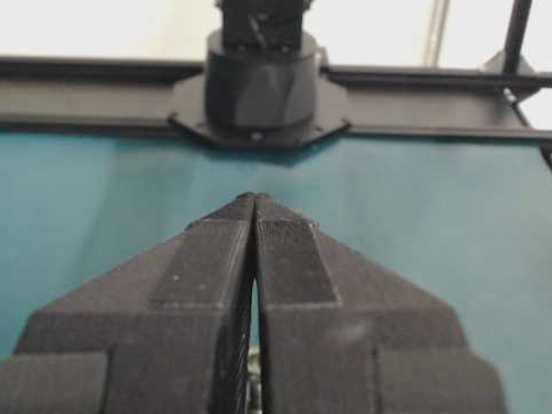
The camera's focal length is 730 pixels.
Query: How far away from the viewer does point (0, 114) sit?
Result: 767 millimetres
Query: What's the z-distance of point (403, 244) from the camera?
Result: 589 millimetres
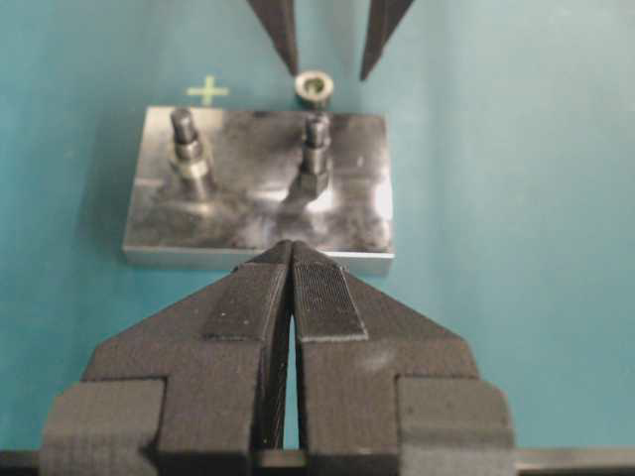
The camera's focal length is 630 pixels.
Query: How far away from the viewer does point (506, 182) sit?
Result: 354 millimetres
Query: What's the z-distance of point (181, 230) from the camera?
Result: 313 millimetres
